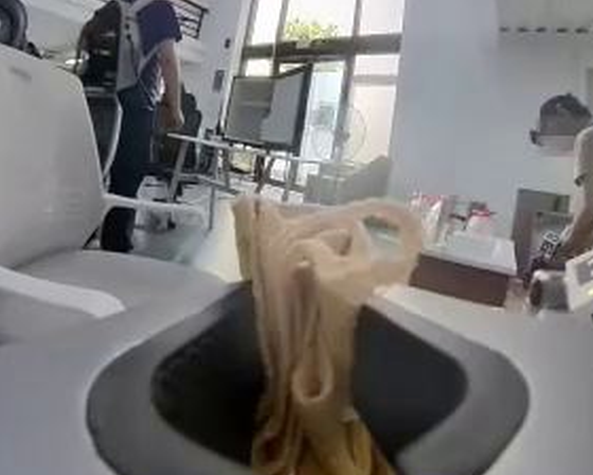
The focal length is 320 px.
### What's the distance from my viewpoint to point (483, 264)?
121.9cm

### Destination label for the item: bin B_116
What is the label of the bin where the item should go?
B_116

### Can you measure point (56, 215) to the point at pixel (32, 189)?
10.1cm

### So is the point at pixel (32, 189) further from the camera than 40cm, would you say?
Yes

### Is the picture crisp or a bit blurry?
A bit blurry

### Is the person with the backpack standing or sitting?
Standing

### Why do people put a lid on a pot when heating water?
A lid keeps the heat in, so the water boils faster.

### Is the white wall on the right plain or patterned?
Plain

